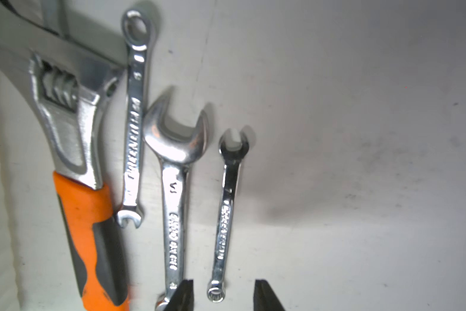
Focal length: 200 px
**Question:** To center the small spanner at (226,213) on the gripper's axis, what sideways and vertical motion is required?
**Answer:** right 0.5 centimeters / up 2.1 centimeters

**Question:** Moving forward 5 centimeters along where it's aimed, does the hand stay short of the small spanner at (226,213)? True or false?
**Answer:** false

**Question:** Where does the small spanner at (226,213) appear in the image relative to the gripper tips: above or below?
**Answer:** above

